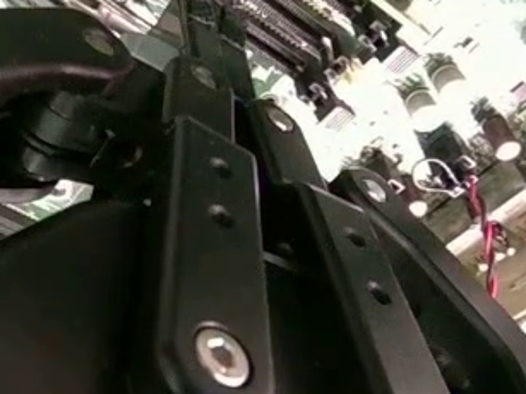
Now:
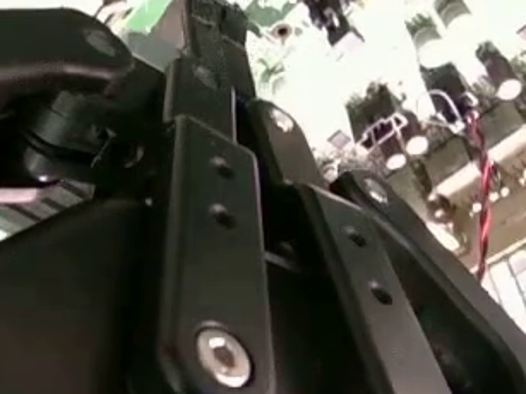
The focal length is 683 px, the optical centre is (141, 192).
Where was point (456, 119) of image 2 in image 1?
[454, 184]
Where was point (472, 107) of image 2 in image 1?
[470, 170]
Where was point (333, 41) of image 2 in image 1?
[320, 117]
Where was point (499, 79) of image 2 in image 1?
[497, 140]
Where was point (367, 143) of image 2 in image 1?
hidden
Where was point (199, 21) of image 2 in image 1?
on the gripper
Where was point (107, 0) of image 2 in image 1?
hidden
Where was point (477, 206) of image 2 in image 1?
[483, 267]
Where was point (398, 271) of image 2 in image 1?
on the gripper
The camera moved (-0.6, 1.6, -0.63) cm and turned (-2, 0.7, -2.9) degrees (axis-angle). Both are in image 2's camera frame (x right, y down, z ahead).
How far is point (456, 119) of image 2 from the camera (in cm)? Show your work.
In image 1: (454, 184)
Lens distortion: small
With the camera's turn undone = (454, 184) rotated by (2, -0.7, 2.9) degrees = (445, 176)
Disparity in y = 176 − 119 = 57 px
Pixels from centre = 176 − 192 = -16 px
Depth = (focal length × move down − pixels from centre × move ahead) ÷ disparity = (683 × 1.6 − (-16) × (-0.63)) ÷ 57 = (1092.8 − 10.08) ÷ 57 = 1082.72 ÷ 57 = 19.0 cm
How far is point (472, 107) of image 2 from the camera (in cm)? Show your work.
In image 1: (470, 170)
Lens distortion: small
With the camera's turn undone = (470, 170) rotated by (2, -0.7, 2.9) degrees = (461, 163)
Disparity in y = 163 − 107 = 56 px
Pixels from centre = 163 − 192 = -29 px
Depth = (focal length × move down − pixels from centre × move ahead) ÷ disparity = (683 × 1.6 − (-29) × (-0.63)) ÷ 56 = (1092.8 − 18.27) ÷ 56 = 1074.53 ÷ 56 = 19.2 cm
